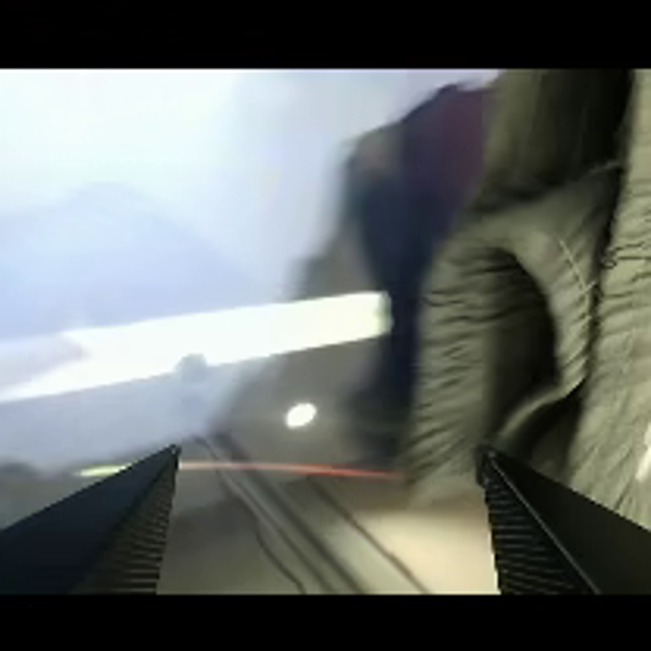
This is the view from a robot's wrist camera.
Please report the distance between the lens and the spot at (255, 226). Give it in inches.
8.0 in
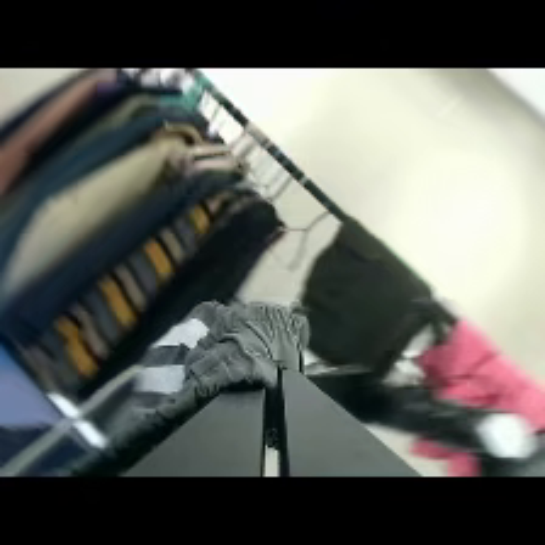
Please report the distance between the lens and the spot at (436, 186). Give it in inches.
66.7 in
